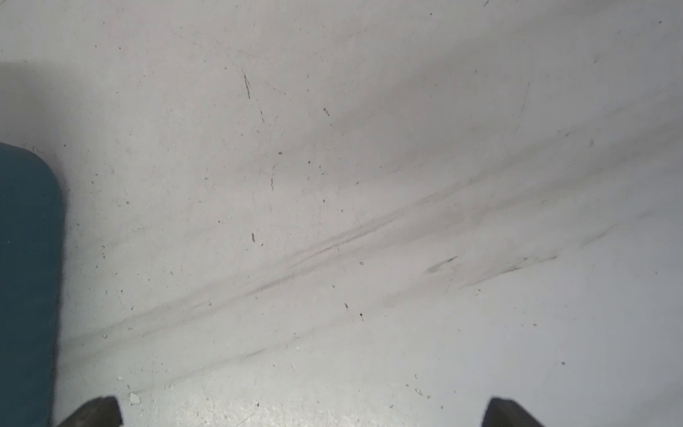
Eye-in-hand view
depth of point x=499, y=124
About 205 millimeters
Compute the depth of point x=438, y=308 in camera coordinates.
About 209 millimeters
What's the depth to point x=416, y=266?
About 211 millimeters
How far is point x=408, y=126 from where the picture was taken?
About 212 millimeters
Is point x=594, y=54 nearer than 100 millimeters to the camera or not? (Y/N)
N
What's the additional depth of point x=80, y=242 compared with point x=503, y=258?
About 41 millimeters
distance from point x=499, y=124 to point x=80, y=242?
About 269 millimeters
